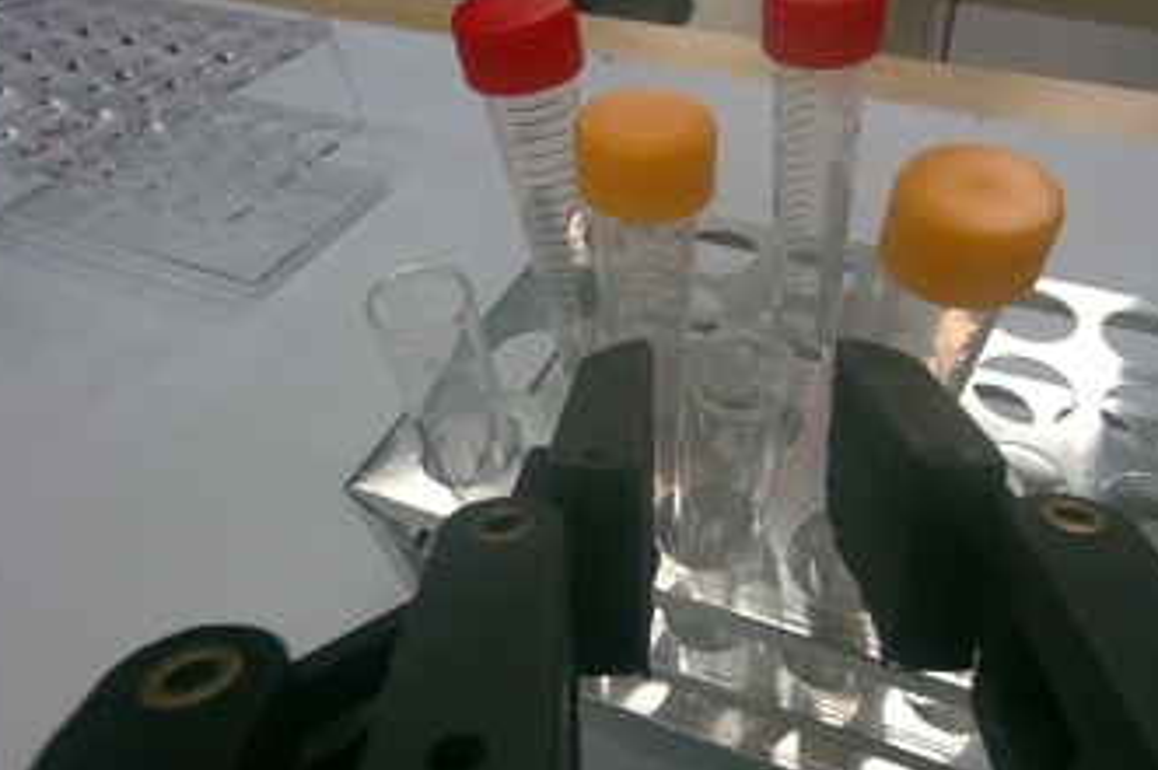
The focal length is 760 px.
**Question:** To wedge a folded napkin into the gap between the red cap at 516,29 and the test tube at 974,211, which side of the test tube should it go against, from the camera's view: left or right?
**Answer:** left

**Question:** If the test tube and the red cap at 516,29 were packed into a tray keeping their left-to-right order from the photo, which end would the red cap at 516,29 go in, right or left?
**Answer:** left

